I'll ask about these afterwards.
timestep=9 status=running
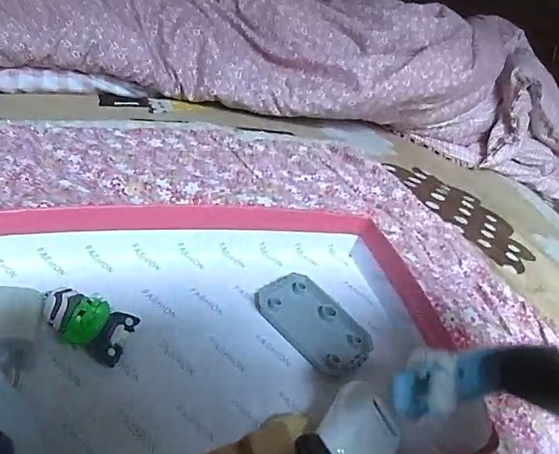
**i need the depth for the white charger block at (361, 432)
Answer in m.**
0.184

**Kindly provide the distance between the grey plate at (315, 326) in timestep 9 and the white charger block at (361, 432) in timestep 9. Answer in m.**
0.082

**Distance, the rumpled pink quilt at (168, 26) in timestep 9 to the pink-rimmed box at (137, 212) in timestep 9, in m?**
0.528

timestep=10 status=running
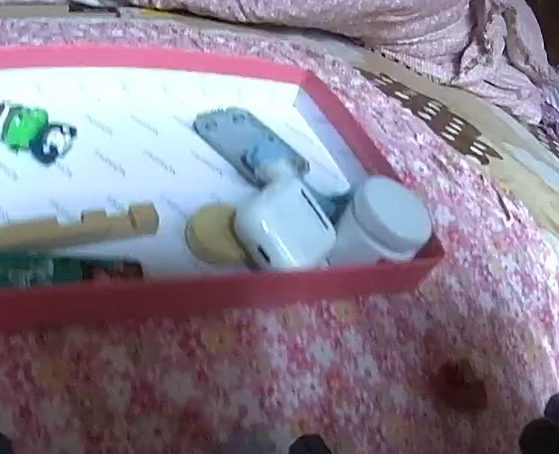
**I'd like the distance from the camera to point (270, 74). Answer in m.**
0.319

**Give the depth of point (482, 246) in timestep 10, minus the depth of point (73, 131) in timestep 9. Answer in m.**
-0.147

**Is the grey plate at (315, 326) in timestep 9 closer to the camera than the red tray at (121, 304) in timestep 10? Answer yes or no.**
No.

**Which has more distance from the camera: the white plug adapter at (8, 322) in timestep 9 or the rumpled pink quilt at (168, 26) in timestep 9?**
rumpled pink quilt

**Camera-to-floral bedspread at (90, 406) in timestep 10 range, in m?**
0.140

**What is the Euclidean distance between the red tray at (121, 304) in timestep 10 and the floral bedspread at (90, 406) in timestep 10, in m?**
0.038

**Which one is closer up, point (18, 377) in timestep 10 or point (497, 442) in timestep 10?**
point (18, 377) in timestep 10

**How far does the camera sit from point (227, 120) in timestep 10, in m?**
0.283

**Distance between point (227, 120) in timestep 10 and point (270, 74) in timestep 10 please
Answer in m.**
0.061

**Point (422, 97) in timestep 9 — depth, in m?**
0.715

